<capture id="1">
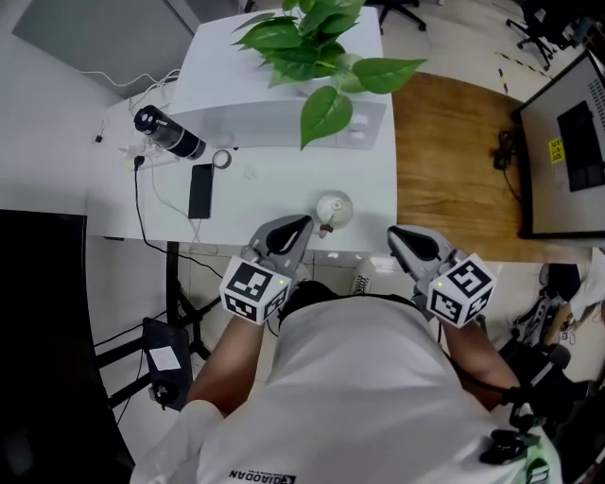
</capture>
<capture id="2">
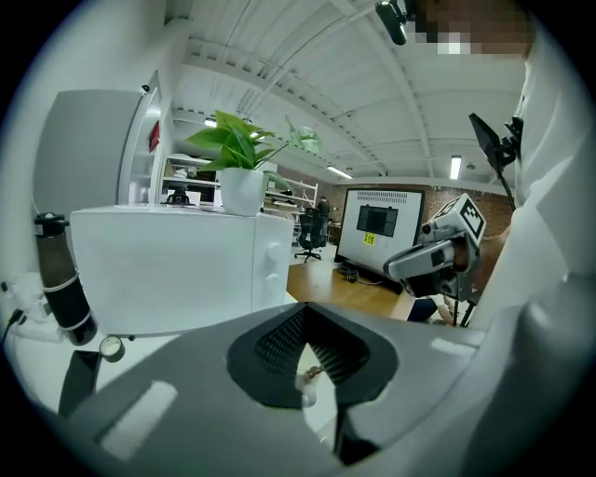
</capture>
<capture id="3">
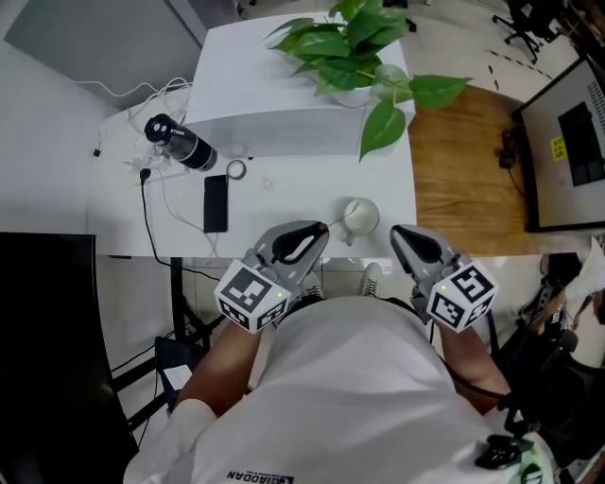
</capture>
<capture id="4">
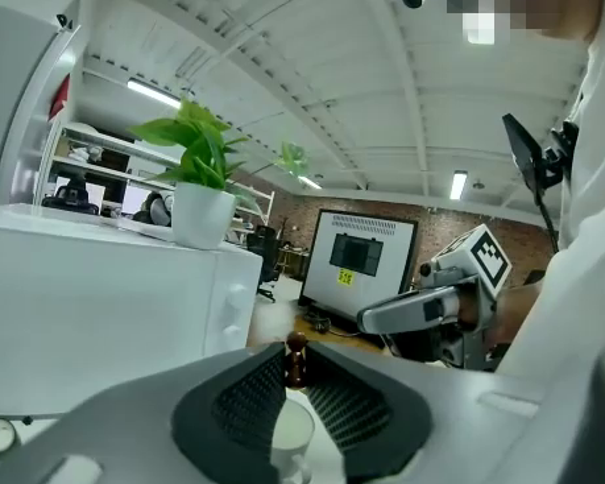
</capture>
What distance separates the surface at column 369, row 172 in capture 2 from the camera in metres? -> 4.00 metres
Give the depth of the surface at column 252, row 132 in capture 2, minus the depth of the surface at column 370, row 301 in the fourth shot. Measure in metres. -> -0.46 metres
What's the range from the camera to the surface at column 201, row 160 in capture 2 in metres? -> 2.48 metres
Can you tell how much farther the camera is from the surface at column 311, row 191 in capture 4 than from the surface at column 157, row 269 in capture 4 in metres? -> 4.77 metres
